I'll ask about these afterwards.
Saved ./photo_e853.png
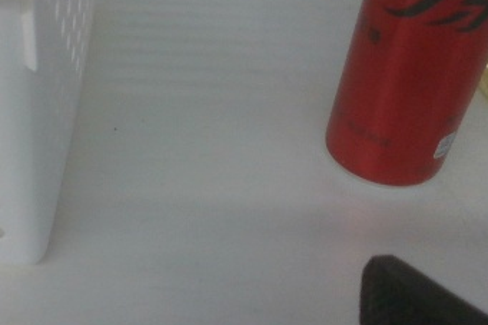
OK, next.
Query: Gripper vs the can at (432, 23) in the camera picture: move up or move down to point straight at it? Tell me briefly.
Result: Should be up.
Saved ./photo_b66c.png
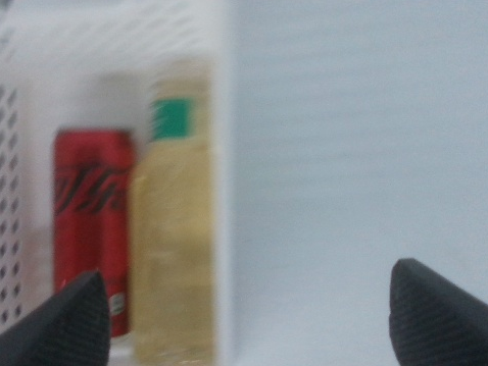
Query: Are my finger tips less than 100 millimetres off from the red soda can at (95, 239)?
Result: no
